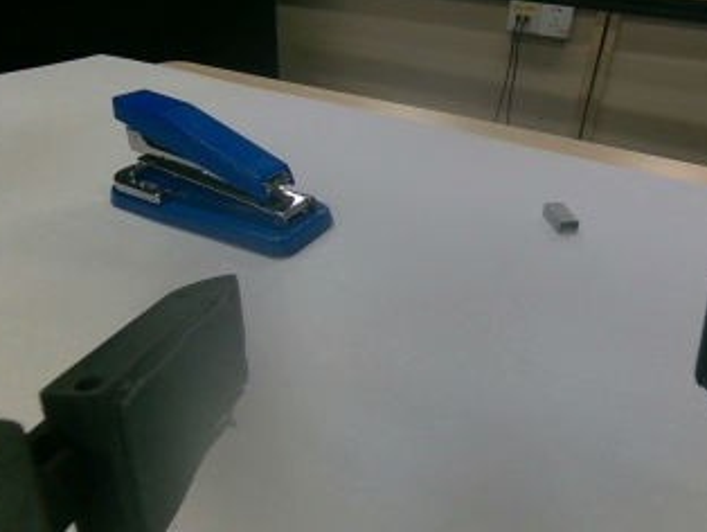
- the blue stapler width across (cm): 5.9
